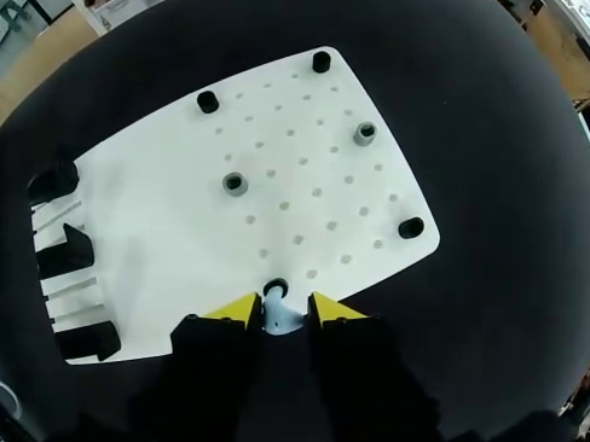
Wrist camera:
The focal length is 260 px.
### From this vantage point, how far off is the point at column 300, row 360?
Maybe 5.3 inches.

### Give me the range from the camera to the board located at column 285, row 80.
5.9 inches, roughly.

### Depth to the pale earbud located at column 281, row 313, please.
The pale earbud located at column 281, row 313 sits about 3.8 inches away.

